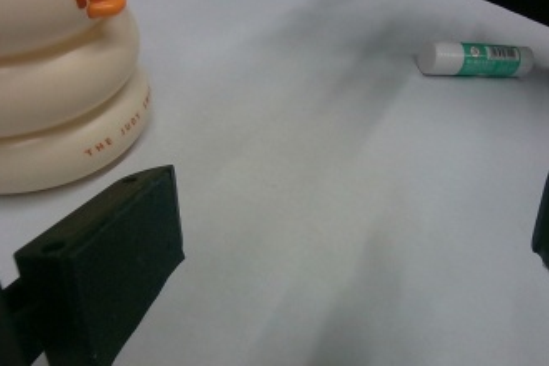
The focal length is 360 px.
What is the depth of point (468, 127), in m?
0.255
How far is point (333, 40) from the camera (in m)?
0.296
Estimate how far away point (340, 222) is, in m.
0.181
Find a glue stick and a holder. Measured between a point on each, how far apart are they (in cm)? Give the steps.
Glue stick: pixel (473, 59), depth ≈ 28.1 cm
Holder: pixel (44, 92), depth ≈ 12.6 cm
Difference in the image plane ≈ 22.3 cm
Depth difference = 28.1 − 12.6 = 15.5 cm
Distance = √(difference in the image plane² + depth difference²) = √(22.3² + 15.5²) = 27.2 cm
